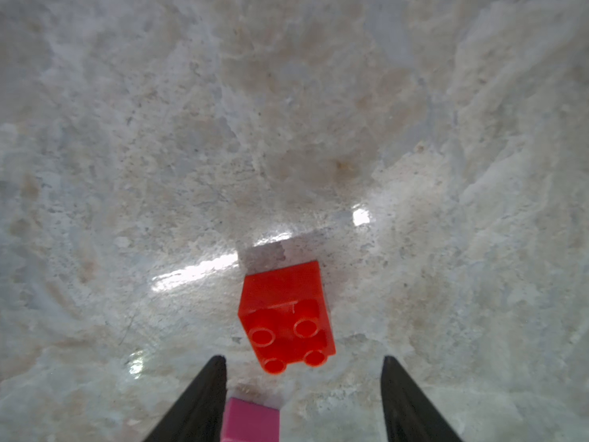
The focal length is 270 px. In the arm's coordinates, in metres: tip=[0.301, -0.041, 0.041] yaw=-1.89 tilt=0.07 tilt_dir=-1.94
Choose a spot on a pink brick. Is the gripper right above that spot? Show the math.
Pink brick: at (251, 422)
Spot straight below the gripper: (308, 348)
Gap right in the picture ≈ -0.031 m
Gap up in the picture ≈ -0.073 m
Picture right, in the arm's axes = (cos(yaw), sin(yaw)) = (cos(-1.89), sin(-1.89)) = (-0.314, -0.949)
Picture up, in the arm's axes = (-sin(yaw), cos(yaw)) = (0.949, -0.314)
Move = gap right * picture right + gap up * picture up = -0.031 * (-0.314, -0.949) + (-0.073) * (0.949, -0.314) = (-0.060, 0.052) m
Target = tip + move = (0.301, -0.041) + (-0.060, 0.052) = (0.241, 0.011) m
Distance to move = sqrt((-0.060)^2 + 0.052^2) = 0.079 m
Lined up (within 0.02 m)? 0.079 >= 0.02, so no
